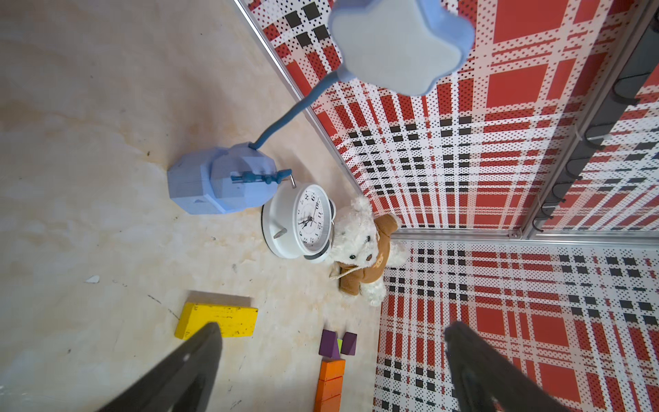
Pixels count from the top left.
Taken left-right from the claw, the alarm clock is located 5 centimetres to the left.
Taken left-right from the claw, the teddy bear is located 6 centimetres to the right.
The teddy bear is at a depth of 44 centimetres.
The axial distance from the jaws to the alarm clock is 22 centimetres.
